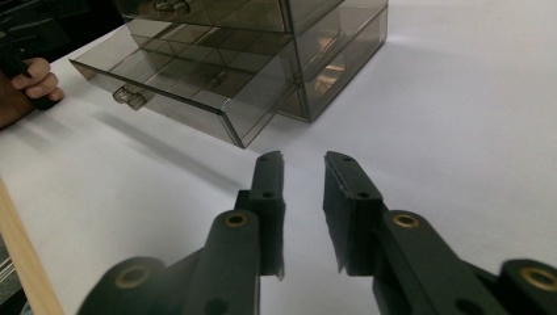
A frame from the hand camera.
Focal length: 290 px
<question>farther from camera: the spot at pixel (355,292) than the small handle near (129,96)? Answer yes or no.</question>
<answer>no</answer>
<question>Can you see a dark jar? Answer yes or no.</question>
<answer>no</answer>
